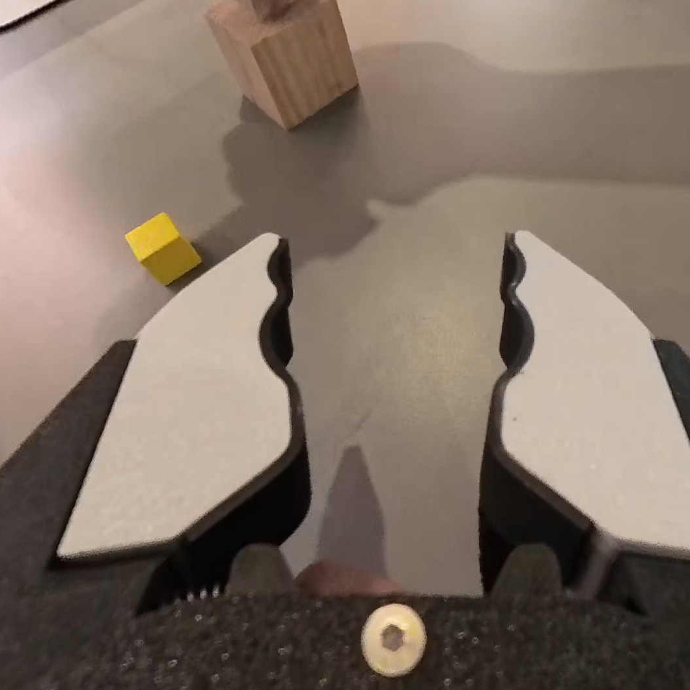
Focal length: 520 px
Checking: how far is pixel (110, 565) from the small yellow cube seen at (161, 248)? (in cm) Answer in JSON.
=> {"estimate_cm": 18.3}
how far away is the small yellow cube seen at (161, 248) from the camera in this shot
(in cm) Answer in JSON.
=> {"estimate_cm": 22.9}
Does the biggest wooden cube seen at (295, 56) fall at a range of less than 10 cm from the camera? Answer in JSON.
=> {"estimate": false}
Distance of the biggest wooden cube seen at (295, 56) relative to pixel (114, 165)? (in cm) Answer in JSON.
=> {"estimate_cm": 12.2}
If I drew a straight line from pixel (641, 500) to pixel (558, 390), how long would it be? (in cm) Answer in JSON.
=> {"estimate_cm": 2.0}
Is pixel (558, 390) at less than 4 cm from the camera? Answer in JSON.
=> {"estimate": false}
